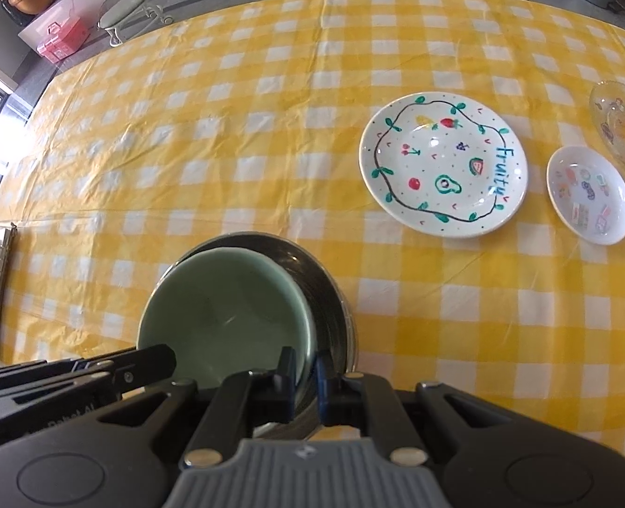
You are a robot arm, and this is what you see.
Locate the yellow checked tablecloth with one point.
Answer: 265,114
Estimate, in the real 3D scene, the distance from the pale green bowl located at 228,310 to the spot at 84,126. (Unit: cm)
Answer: Just about 46.7 centimetres.
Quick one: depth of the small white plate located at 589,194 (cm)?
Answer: It's 24.5 centimetres away.
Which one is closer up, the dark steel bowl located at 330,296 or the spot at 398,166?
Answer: It looks like the dark steel bowl located at 330,296 is nearer.
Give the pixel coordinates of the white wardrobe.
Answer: I can't find the white wardrobe in this picture.
